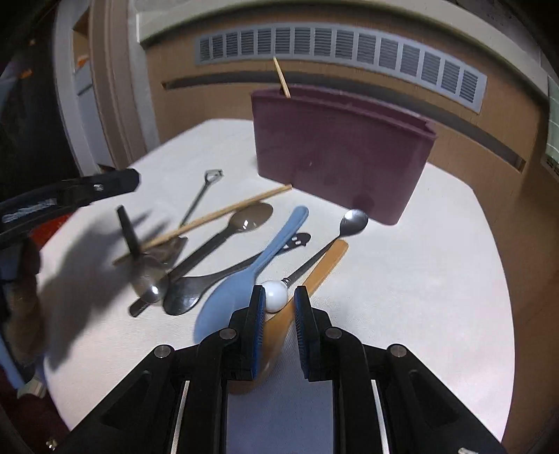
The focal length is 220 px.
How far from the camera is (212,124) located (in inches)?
16.54

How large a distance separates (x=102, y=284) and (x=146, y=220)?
8.8 centimetres

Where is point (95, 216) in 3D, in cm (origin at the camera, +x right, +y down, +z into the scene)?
(-24.9, -2.8, 21.3)

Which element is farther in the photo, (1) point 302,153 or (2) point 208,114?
(2) point 208,114

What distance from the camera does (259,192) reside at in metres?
0.24

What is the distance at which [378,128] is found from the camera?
0.15 m

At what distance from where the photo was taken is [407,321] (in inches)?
5.29

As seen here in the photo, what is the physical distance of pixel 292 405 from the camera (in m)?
0.10

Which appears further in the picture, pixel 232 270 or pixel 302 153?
pixel 302 153

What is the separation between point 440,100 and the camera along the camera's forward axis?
229 millimetres

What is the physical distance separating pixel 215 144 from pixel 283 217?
0.22 m

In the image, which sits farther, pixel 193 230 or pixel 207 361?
pixel 193 230

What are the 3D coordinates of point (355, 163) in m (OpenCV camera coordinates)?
(0.072, -0.069, 0.184)

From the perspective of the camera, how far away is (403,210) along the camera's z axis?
0.20 m

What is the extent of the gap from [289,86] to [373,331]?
28.0cm

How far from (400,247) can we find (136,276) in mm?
241

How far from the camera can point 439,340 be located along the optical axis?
0.12 m

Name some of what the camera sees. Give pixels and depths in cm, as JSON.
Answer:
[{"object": "small steel spoon", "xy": [353, 221], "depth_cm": 20.0}]
